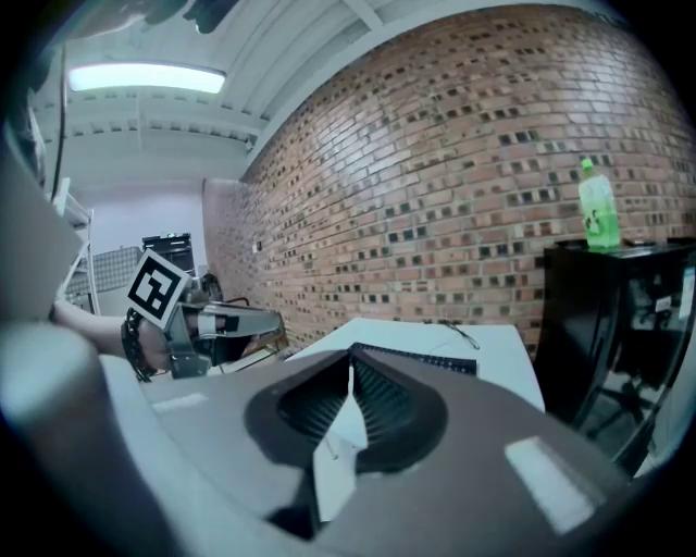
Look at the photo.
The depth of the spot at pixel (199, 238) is 14 ft.
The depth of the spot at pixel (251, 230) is 6 ft.
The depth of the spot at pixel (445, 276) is 2 ft.
